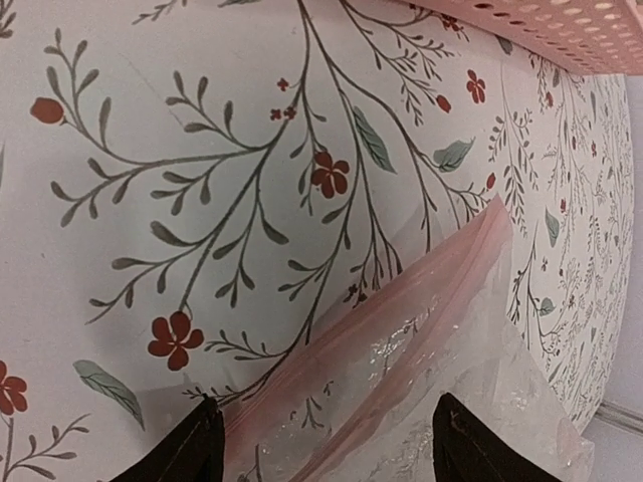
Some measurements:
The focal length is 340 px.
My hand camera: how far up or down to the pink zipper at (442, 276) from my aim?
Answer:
0.01 metres up
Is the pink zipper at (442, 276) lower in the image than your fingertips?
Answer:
no
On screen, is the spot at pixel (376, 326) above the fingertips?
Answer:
yes
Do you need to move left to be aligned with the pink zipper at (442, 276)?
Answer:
no
